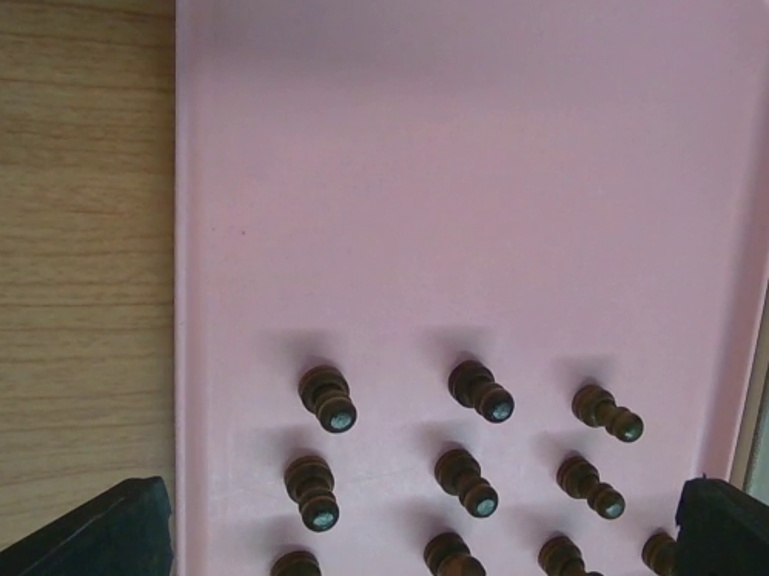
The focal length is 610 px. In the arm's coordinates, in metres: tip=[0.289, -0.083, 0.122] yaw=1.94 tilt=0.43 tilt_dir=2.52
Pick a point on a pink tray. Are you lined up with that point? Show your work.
Pink tray: at (472, 157)
Going straight down, the gripper lands at: (304, 341)
Gap right in the image ≈ 0.058 m
Gap up in the image ≈ 0.058 m
Image right, in the arm's axes = (cos(yaw), sin(yaw)) = (cos(1.94), sin(1.94)) = (-0.361, 0.933)
Image up, in the arm's axes = (-sin(yaw), cos(yaw)) = (-0.933, -0.361)
Move = gap right × image right + gap up × image up = 0.058 × (-0.361, 0.933) + 0.058 × (-0.933, -0.361) = (-0.075, 0.033) m
Goal = tip + move = (0.289, -0.083) + (-0.075, 0.033) = (0.214, -0.050) m
Length of the move = √((-0.075)² + 0.033²) = 0.082 m
Lined up (within 0.02 m)? 0.082 ≥ 0.02, so no
